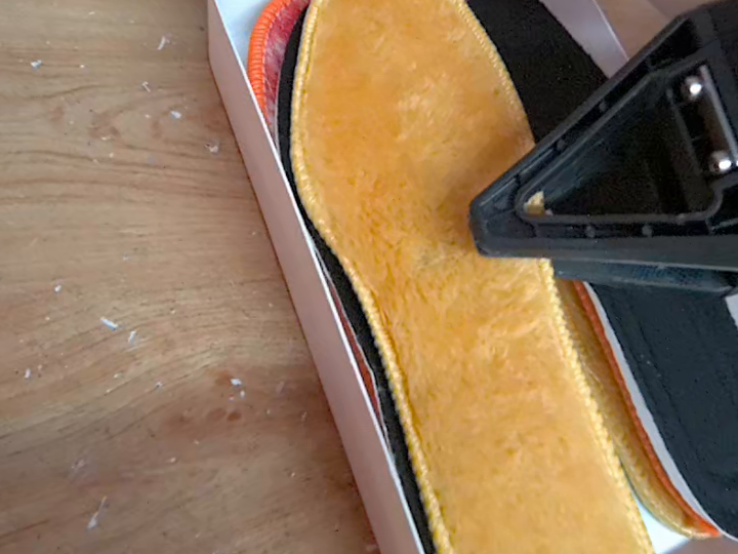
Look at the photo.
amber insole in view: 1
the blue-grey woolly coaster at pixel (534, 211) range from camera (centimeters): Not in this picture
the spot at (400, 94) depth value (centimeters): 23.9
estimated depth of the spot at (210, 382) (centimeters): 21.5
